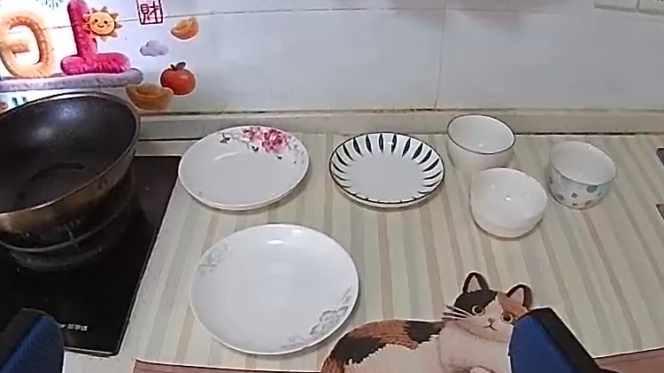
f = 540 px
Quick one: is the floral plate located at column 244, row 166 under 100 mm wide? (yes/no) no
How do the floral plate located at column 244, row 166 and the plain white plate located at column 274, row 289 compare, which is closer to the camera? the plain white plate
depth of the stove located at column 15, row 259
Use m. Approximately 0.706 m.
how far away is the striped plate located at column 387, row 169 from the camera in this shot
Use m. Roughly 0.835 m.
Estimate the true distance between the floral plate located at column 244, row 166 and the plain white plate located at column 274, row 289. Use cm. Somewhere around 26.1 cm.
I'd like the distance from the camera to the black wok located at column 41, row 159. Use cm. Estimated at 78.0 cm.
